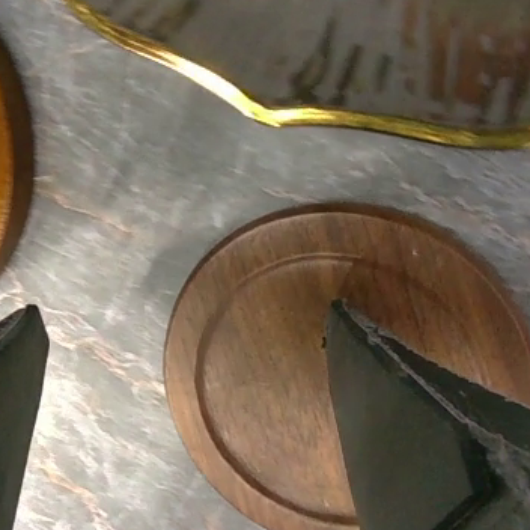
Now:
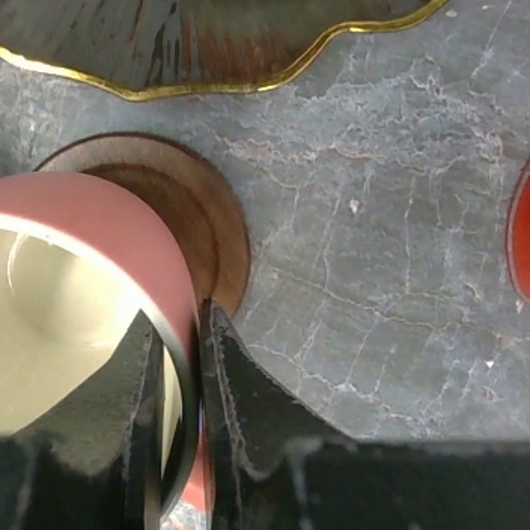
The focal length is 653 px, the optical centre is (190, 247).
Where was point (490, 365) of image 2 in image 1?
out of view
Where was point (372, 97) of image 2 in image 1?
out of view
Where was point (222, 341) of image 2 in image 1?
on the gripper
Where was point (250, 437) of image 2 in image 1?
on the gripper
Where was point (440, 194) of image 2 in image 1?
out of view
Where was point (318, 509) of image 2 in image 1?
on the gripper
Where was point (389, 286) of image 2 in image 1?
out of view
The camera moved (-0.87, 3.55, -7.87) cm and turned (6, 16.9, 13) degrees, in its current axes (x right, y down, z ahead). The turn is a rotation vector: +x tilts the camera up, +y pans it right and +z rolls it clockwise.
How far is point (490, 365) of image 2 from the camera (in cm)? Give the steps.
In image 1: out of view, so can't triangulate
Depth ≈ 24.5 cm
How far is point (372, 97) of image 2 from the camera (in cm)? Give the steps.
In image 1: out of view, so can't triangulate
Depth ≈ 23.1 cm
